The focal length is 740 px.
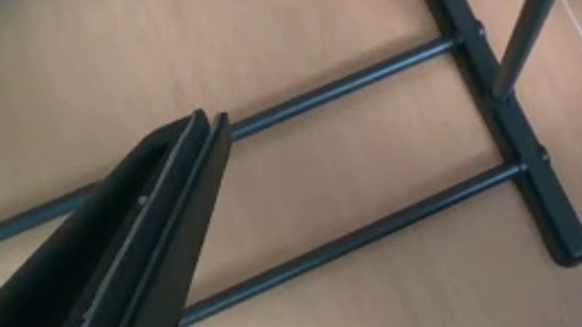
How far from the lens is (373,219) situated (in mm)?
822

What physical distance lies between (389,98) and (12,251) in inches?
17.31

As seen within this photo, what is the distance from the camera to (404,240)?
81.0 cm

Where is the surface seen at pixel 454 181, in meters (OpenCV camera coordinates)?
(0.186, 0.020, 0.820)

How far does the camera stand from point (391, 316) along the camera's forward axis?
2.597 ft

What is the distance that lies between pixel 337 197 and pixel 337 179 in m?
0.021

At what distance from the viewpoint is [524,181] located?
79.0 cm

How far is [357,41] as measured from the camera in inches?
34.55

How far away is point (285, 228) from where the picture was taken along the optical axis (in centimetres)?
83.1

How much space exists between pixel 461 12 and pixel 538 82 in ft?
0.402

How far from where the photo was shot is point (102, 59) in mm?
909

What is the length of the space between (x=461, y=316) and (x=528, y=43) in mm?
309

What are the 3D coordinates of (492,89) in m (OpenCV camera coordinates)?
(0.220, -0.082, 0.779)

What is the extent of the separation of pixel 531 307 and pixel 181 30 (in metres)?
0.513

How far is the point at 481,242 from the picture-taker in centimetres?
79.8

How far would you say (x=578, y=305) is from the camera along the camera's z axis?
76.7 centimetres

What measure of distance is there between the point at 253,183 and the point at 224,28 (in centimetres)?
19.3

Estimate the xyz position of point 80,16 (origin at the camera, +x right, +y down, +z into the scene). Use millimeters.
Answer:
(-238, -172, 925)
